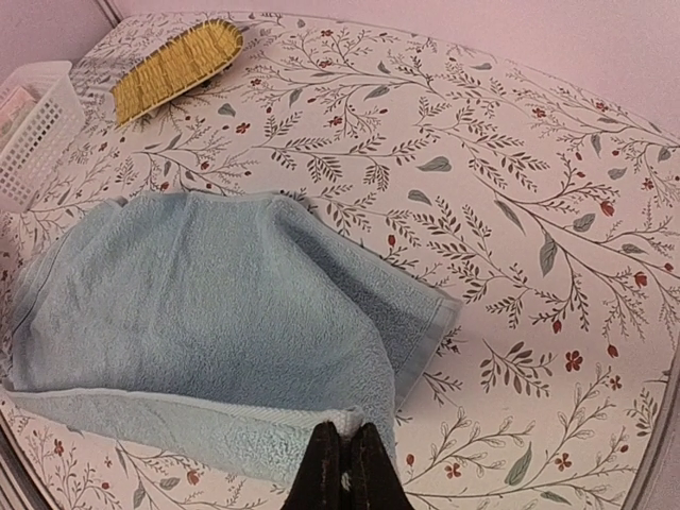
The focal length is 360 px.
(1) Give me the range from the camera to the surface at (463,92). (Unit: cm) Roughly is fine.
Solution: The depth is 36 cm.
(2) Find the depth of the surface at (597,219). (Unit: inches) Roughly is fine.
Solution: Looks like 11 in.
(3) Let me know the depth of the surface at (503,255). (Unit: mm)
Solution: About 277 mm.
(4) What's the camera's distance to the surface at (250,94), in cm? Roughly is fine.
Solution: Roughly 41 cm.
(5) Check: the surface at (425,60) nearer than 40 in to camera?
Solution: Yes.
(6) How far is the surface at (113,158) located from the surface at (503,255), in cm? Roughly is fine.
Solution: ~48 cm
